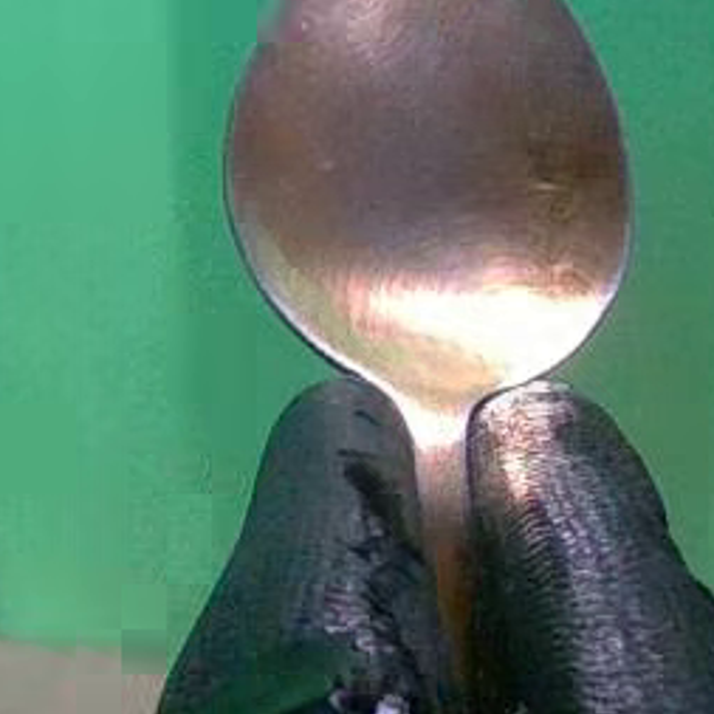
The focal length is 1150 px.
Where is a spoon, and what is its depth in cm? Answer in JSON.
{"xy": [427, 150], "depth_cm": 11.3}
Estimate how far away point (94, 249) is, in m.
0.38
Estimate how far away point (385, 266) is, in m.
0.11
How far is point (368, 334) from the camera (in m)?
0.11
